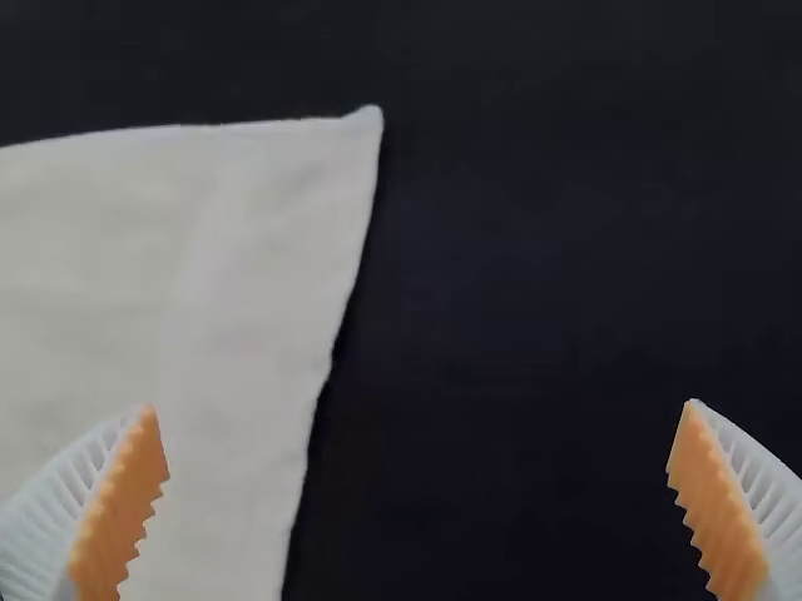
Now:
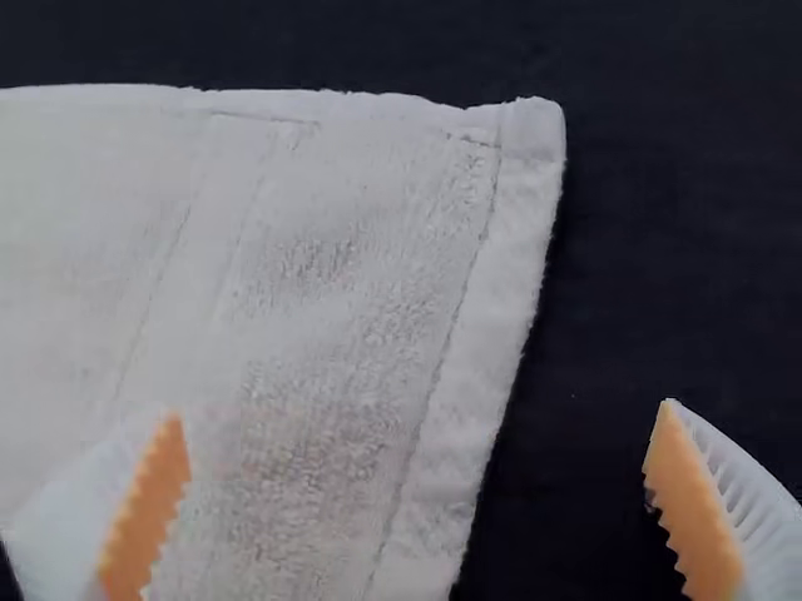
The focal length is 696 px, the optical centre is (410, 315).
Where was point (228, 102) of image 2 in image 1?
[216, 136]
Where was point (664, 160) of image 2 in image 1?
[421, 132]
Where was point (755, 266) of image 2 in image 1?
[464, 166]
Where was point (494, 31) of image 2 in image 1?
[343, 88]
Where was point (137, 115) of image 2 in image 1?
[164, 148]
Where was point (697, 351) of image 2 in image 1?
[436, 202]
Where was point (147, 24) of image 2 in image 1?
[156, 100]
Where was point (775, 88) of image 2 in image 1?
[482, 89]
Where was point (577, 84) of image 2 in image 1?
[382, 107]
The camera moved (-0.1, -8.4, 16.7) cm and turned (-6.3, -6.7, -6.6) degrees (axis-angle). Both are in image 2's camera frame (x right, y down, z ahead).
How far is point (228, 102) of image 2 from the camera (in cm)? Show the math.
Same point in image 1: (216, 136)
Lens distortion: too large to triangulate
Depth by eye ≈ 17.2 cm
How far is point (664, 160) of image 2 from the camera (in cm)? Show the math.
Same point in image 1: (421, 132)
Lens distortion: too large to triangulate
Depth by eye ≈ 13.4 cm
